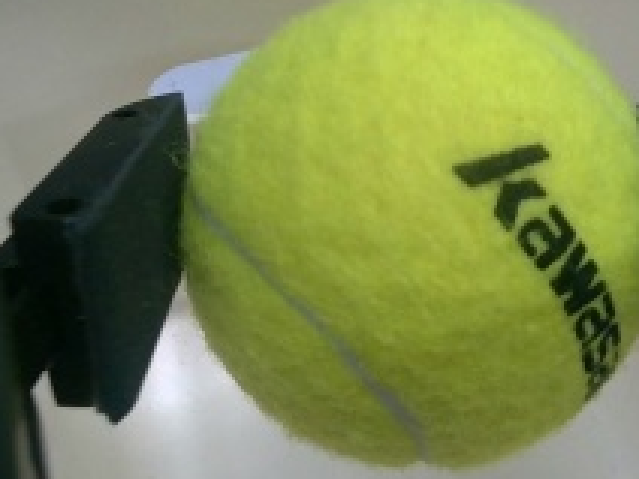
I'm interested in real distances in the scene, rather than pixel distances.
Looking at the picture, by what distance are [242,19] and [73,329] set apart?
87 mm

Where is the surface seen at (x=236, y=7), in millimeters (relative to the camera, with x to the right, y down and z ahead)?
(-17, -49, 136)

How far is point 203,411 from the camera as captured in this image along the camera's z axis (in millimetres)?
223

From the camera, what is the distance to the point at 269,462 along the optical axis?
0.708ft

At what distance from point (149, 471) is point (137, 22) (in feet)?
0.478

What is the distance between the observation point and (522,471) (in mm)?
210

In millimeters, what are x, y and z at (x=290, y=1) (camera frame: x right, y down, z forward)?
(-6, -51, 137)

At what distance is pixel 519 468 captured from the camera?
21.1 cm

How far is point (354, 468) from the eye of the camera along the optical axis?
21.3 centimetres

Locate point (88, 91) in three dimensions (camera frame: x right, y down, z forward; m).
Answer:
(-0.051, -0.033, 0.147)

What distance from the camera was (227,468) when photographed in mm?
216

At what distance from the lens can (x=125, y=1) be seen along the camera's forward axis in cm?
12.8

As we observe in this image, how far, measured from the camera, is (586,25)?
6.10 inches

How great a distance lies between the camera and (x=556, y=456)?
21.1 cm
